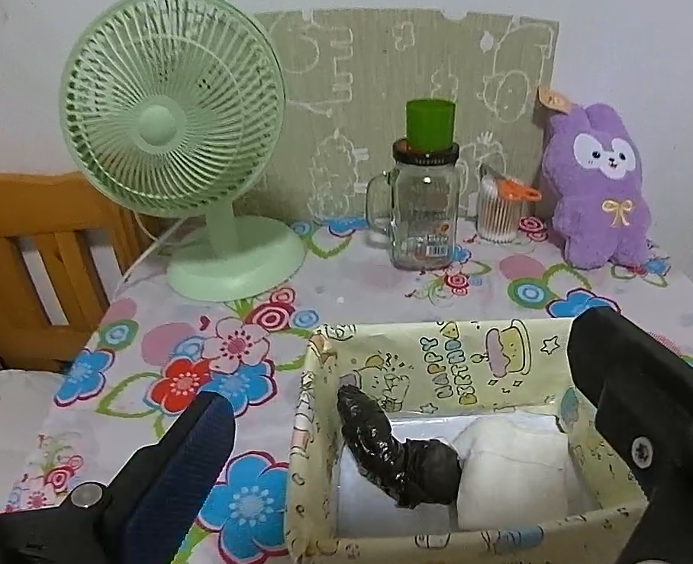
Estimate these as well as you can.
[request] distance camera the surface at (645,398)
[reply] That's 6.1cm.
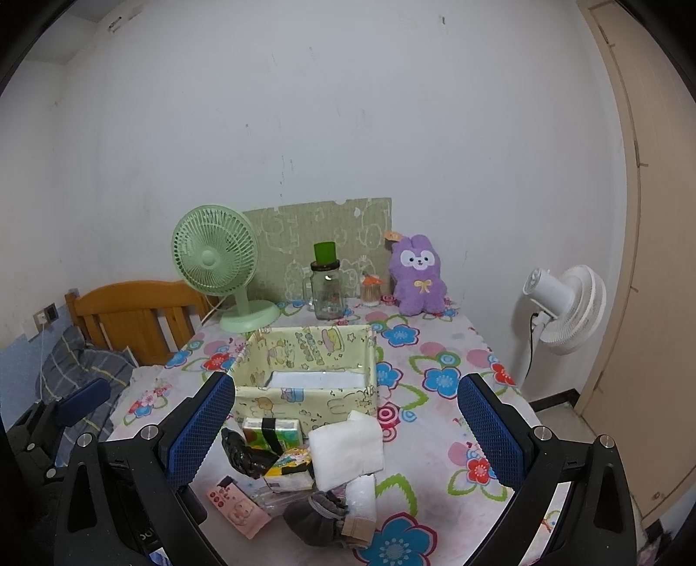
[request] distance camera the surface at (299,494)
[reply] That's 22.6cm.
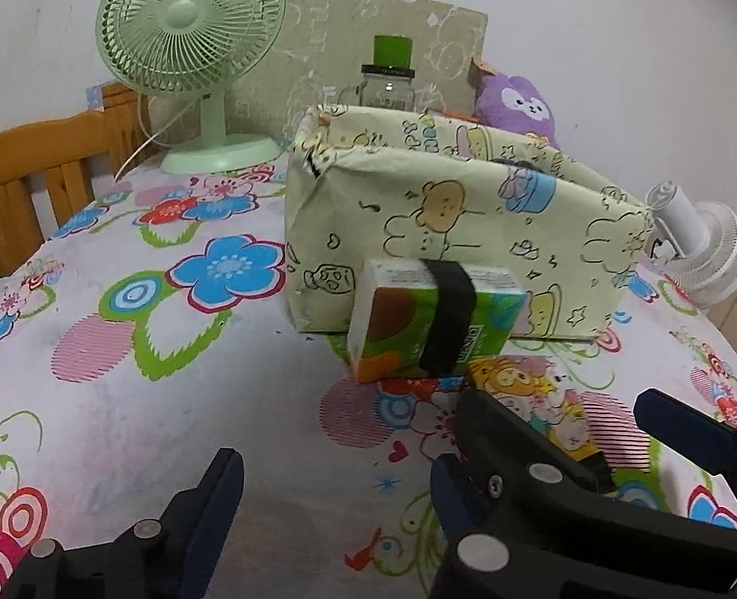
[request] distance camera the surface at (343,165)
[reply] That's 13.7cm.
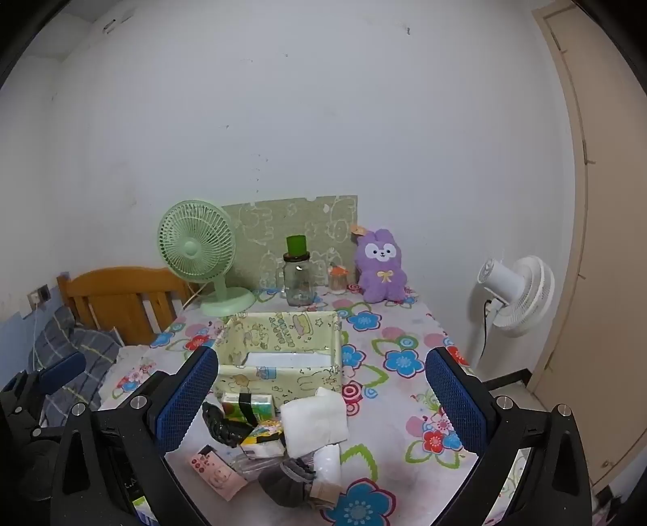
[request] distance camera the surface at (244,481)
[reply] That's 21.5cm.
